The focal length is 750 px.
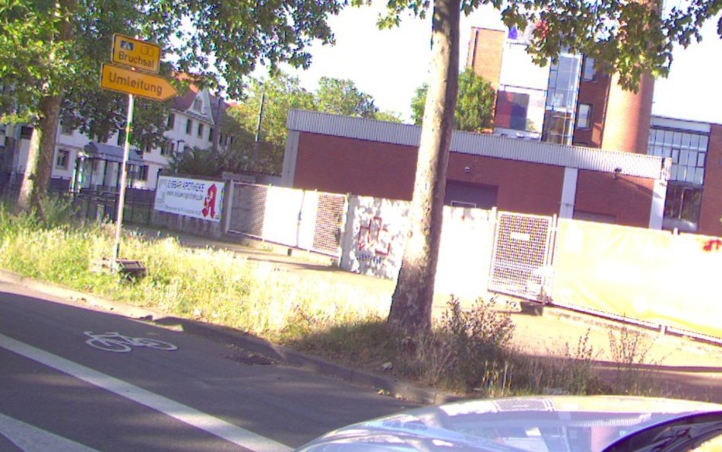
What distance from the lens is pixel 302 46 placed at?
18.8 m

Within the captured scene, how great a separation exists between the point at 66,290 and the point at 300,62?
384 inches

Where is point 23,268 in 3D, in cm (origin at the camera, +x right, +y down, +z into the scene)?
(-488, 59, 1183)

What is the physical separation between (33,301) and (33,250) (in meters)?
3.24

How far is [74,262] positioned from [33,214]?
82.4 inches

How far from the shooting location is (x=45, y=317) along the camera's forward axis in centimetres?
866

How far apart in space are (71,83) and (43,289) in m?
7.24

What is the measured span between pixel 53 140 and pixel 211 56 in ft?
16.6

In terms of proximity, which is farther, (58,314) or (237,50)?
(237,50)

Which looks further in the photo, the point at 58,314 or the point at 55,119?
the point at 55,119

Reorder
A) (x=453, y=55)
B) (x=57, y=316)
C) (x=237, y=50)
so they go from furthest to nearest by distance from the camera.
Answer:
(x=237, y=50) > (x=57, y=316) > (x=453, y=55)

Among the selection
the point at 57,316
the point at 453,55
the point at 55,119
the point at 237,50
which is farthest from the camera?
the point at 237,50

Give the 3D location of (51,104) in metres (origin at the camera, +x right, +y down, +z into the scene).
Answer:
(-6.45, -2.46, 16.97)

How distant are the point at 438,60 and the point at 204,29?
14060mm

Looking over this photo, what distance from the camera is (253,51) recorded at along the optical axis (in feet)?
66.0

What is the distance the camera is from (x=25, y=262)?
39.8 ft

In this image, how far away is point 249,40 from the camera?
20.1 metres

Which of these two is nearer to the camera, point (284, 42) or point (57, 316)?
point (57, 316)

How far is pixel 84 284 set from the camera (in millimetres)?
10862

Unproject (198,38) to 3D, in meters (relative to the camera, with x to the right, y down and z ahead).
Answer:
(-4.25, -4.78, 20.76)

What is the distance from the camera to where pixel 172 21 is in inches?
758

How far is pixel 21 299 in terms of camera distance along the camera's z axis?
9.84 metres

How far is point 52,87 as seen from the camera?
55.5ft
